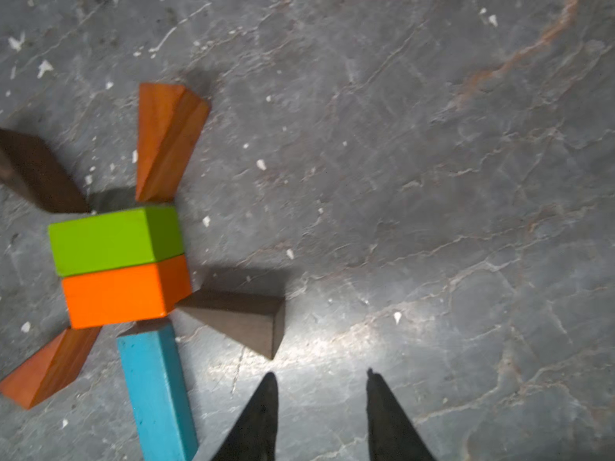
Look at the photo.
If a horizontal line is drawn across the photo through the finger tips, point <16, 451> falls below it.
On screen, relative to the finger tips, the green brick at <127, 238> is higher.
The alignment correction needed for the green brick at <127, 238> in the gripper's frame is 112 millimetres to the left and 21 millimetres up.
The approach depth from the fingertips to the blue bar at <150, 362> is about 54 millimetres.
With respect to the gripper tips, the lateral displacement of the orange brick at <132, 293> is 111 millimetres to the left.
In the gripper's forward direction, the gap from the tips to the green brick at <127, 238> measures 67 millimetres.
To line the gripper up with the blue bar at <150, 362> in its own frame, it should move 114 millimetres to the left and 56 millimetres down.
